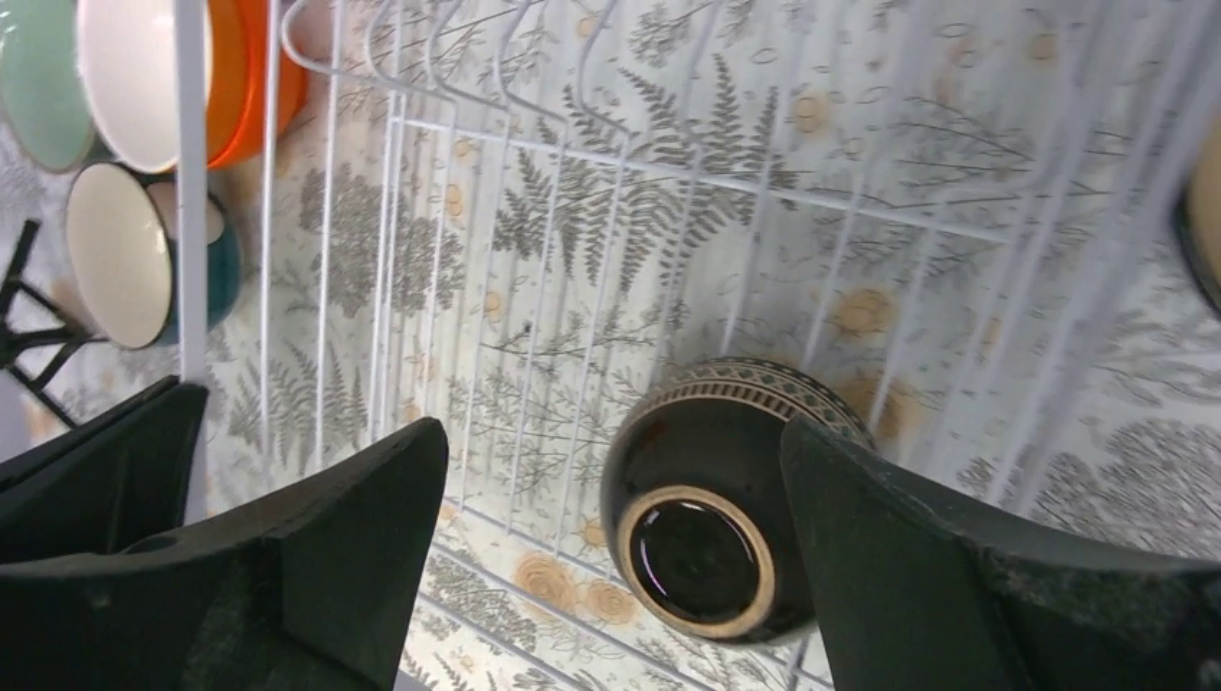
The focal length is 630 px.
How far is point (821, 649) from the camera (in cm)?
28.4
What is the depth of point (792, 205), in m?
0.253
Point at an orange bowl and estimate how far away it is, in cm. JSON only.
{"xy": [244, 147], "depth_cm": 32.0}
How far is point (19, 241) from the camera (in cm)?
51.1
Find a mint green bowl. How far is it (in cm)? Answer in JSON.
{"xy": [43, 107], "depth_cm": 40.0}
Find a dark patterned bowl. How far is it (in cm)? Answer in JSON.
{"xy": [697, 518], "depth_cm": 19.9}
